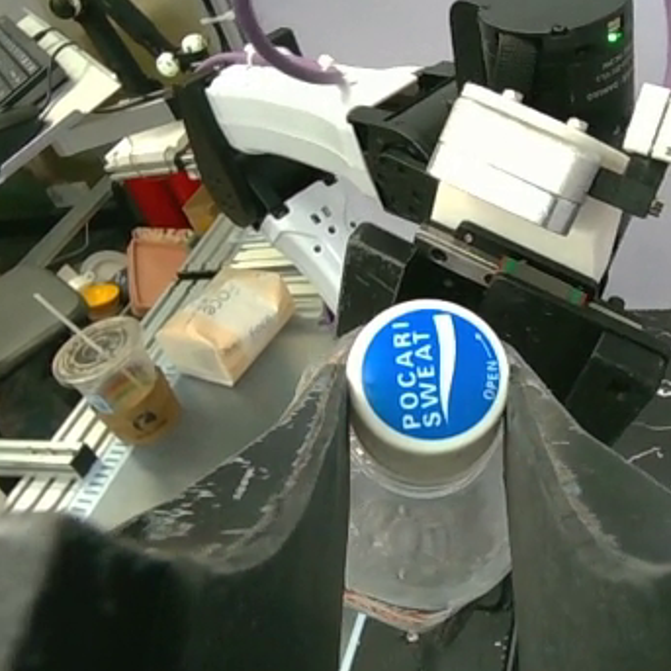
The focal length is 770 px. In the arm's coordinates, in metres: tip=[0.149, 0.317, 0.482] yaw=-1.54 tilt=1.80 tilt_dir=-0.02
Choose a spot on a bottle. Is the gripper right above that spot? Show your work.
Bottle: at (429, 370)
Going straight down, the gripper lands at: (434, 385)
Gap right in the image: about 0.002 m
Gap up in the image: about -0.009 m
Image right, in the arm's axes = (cos(yaw), sin(yaw)) = (cos(-1.54), sin(-1.54)) = (0.031, -1.000)
Image up, in the arm's axes = (-sin(yaw), cos(yaw)) = (1.000, 0.031)
Move = gap right * image right + gap up * image up = 0.002 * (0.031, -1.000) + (-0.009) * (1.000, 0.031) = (-0.009, -0.002) m
Target = tip + move = (0.149, 0.317) + (-0.009, -0.002) = (0.140, 0.315) m
Length of the move = sqrt((-0.009)^2 + (-0.002)^2) = 0.009 m
Lined up (within 0.02 m)? 0.009 < 0.02, so yes
